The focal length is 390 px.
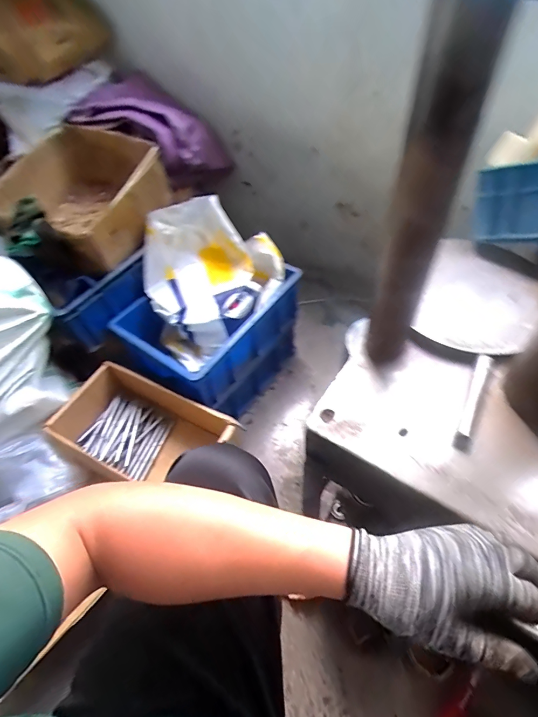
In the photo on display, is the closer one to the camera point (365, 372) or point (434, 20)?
point (434, 20)

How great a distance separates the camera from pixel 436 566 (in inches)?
12.18

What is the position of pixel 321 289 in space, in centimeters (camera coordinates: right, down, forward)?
(18.5, -24.2, 136.2)

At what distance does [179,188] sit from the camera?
107.4cm

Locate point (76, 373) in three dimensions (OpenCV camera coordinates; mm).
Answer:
(-524, 42, 1051)

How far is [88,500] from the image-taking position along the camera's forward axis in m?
0.36

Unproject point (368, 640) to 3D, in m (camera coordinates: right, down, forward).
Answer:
(0.182, 0.517, 0.708)

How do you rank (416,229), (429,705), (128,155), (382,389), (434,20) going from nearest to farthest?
(434,20) < (416,229) < (382,389) < (429,705) < (128,155)

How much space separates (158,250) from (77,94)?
22.20 inches

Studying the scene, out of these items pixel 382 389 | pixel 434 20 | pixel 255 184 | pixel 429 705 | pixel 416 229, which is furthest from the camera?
pixel 255 184

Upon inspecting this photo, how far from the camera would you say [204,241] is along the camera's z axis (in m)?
1.02

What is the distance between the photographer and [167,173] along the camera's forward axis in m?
1.02

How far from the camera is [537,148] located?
0.69 m

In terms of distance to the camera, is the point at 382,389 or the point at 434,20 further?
the point at 382,389

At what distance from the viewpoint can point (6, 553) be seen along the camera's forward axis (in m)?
0.29

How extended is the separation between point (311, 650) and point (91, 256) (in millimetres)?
905

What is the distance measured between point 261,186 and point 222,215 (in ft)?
1.35

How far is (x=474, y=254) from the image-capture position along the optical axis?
26.53 inches

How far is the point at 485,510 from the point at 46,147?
1097 mm

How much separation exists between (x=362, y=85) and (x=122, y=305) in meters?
0.81

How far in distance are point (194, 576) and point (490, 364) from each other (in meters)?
0.48

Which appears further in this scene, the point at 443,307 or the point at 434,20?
the point at 443,307

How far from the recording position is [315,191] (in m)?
1.17
